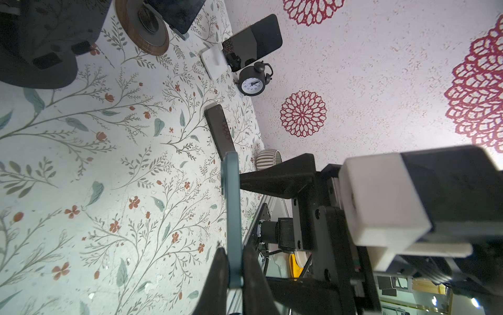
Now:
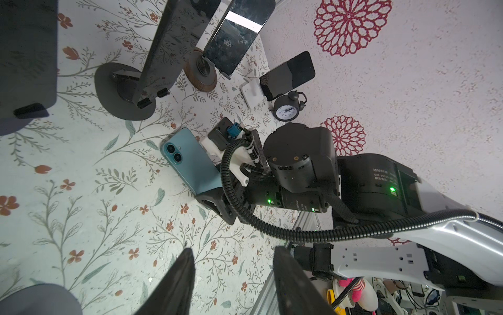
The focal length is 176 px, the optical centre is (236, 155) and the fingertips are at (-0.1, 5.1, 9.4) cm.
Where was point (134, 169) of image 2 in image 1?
[49, 159]
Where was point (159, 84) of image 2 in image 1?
[67, 31]
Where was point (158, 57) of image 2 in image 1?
out of view
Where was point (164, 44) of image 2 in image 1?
out of view
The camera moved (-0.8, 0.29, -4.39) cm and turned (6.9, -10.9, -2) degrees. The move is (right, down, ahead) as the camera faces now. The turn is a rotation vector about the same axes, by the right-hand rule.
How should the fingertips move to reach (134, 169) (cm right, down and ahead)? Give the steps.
Match in image 1: (49, 159)
Lens distortion: small
Without the rotation = (49, 159) rotated by (-6.9, 10.9, 2) degrees = (108, 173)
Parallax in x = 108 - 134 = -26 px
Pixels from centre = 108 - 236 = -128 px
Depth = (focal length * move right - pixels from centre * move ahead) / parallax = (176 * (-0.8) - (-128) * (-4.39)) / (-26) = (-140.8 - 561.92) / (-26) = -702.72 / (-26) = 27.0 cm
Right of the camera ≈ -15.5 cm
Down from the camera ≈ 1.9 cm
Offset = (right, down, depth) - fingertips = (-15.5, 1.9, 27.0) - (-0.1, 5.1, 9.4) = (-15.4, -3.2, 17.6) cm
Between the fingers? no
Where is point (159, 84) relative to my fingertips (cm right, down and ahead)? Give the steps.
Match in image 1: (67, 31)
Lens distortion: small
Without the rotation = (67, 31) rotated by (-6.9, 10.9, 2) degrees = (133, 70)
Parallax in x = 133 - 159 = -26 px
Pixels from centre = 133 - 236 = -103 px
Depth = (focal length * move right - pixels from centre * move ahead) / parallax = (176 * (-0.8) - (-103) * (-4.39)) / (-26) = (-140.8 - 452.17) / (-26) = -592.97 / (-26) = 22.8 cm
Right of the camera ≈ -10.0 cm
Down from the camera ≈ -8.6 cm
Offset = (right, down, depth) - fingertips = (-10.0, -8.6, 22.8) - (-0.1, 5.1, 9.4) = (-9.9, -13.7, 13.4) cm
Between the fingers? no
